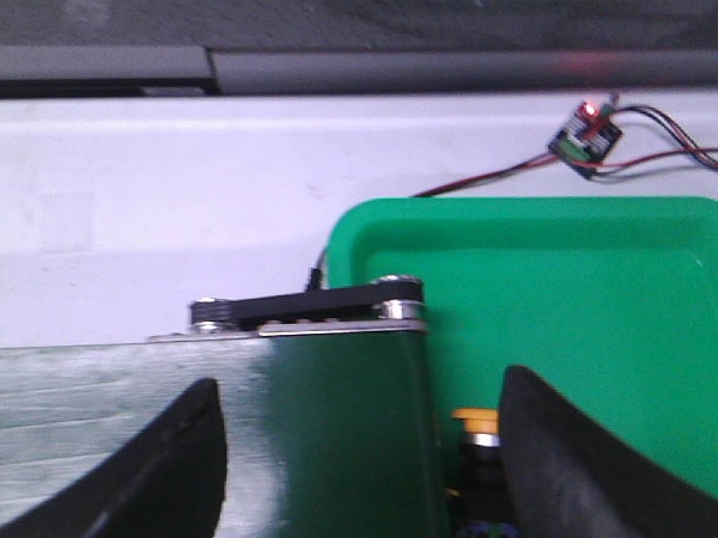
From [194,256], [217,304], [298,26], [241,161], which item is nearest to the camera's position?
[217,304]

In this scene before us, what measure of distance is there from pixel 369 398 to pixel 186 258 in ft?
0.490

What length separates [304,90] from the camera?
401 mm

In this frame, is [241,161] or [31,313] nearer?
[31,313]

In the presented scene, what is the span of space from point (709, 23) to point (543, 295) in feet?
0.603

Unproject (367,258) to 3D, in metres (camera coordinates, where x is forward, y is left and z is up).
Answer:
(0.346, -0.005, 0.006)

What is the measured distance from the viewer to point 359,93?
0.404 metres

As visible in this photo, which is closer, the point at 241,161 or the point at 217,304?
the point at 217,304

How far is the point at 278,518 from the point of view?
243 millimetres

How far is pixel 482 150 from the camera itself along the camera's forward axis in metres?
0.391

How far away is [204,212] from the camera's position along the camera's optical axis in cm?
35.9

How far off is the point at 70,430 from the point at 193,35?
0.213 metres

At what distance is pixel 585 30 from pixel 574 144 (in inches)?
2.87

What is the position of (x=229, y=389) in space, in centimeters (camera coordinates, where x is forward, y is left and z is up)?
(25.8, 5.7, -5.2)

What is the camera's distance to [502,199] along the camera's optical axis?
0.344 metres

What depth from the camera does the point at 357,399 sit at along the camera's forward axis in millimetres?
261

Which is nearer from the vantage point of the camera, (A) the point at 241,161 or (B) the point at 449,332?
(B) the point at 449,332

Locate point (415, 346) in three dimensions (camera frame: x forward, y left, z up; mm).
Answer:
(273, -26, -36)

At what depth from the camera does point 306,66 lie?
382 mm

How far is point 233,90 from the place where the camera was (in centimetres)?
39.8

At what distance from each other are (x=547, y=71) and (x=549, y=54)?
15mm

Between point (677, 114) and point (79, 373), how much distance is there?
0.408 metres

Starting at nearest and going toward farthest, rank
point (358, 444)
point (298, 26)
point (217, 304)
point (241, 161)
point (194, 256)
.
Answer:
point (358, 444) → point (217, 304) → point (298, 26) → point (194, 256) → point (241, 161)
